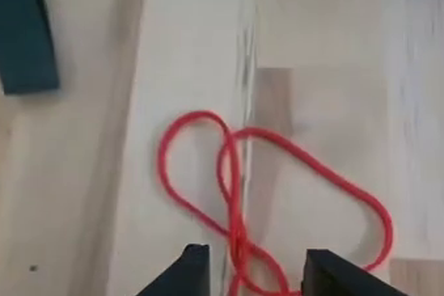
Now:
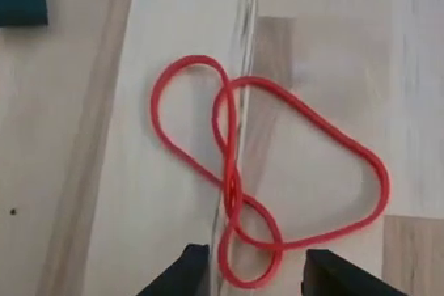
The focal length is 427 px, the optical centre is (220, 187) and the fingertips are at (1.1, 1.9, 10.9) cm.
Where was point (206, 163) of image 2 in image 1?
[213, 214]
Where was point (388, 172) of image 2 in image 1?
[391, 216]
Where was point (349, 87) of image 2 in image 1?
[348, 133]
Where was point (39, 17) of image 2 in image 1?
[51, 82]
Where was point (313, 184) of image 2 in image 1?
[318, 231]
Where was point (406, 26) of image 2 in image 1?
[402, 70]
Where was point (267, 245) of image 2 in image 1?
[274, 294]
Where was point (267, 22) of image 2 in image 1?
[266, 74]
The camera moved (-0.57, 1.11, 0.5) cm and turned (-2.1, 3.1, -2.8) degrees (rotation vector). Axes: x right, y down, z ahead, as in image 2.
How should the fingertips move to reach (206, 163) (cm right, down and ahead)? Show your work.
Match in image 1: (213, 214)
Lens distortion: small
Without the rotation = (213, 214) rotated by (2.1, -3.1, 2.8) degrees = (189, 197)
Disparity in y = 197 - 163 = 34 px
Pixels from centre = 197 - 187 = 10 px
Depth = (focal length * move down - pixels from centre * move ahead) / disparity = (427 * 1.11 - 10 * 0.5) / 34 = (473.97 - 5) / 34 = 468.97 / 34 = 13.8 cm
Right of the camera = (x - centre x) * depth / focal length = (206 - 220) * 13.8 / 427 = -0.5 cm
Down from the camera = (y - centre y) * depth / focal length = (163 - 187) * 13.8 / 427 = -0.8 cm
From the fingertips = (right, down, depth) - fingertips = (-0.5, -0.8, 13.8) - (1.1, 1.9, 10.9) = (-1.6, -2.7, 2.9) cm
Would the fingertips close on that exact spot? no
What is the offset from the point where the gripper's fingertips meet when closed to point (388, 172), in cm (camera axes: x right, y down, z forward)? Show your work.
Match in image 1: (391, 216)
Lens distortion: small
Without the rotation = (391, 216) rotated by (2.1, -3.1, 2.8) degrees = (363, 207)
Disparity in y = 207 - 172 = 35 px
Pixels from centre = 207 - 187 = 20 px
Depth = (focal length * move down - pixels from centre * move ahead) / disparity = (427 * 1.11 - 20 * 0.5) / 35 = (473.97 - 10) / 35 = 463.97 / 35 = 13.3 cm
Right of the camera = (x - centre x) * depth / focal length = (388 - 220) * 13.3 / 427 = 5.2 cm
Down from the camera = (y - centre y) * depth / focal length = (172 - 187) * 13.3 / 427 = -0.5 cm
From the fingertips = (right, down, depth) - fingertips = (5.2, -0.5, 13.3) - (1.1, 1.9, 10.9) = (4.1, -2.4, 2.4) cm
Would the fingertips close on that exact spot? no
